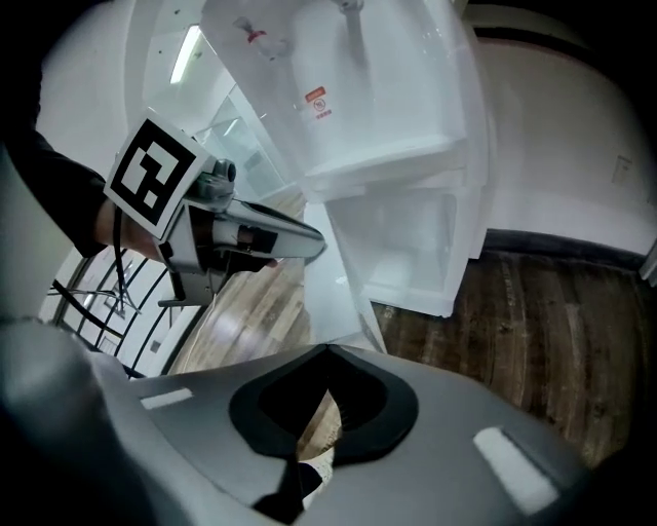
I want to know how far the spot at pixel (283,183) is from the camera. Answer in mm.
2829
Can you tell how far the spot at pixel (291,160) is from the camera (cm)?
23.5
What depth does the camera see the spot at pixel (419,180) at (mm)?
161
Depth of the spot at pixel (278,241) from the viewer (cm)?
13.6
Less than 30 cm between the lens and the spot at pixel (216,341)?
no
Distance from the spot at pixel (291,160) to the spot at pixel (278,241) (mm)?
191
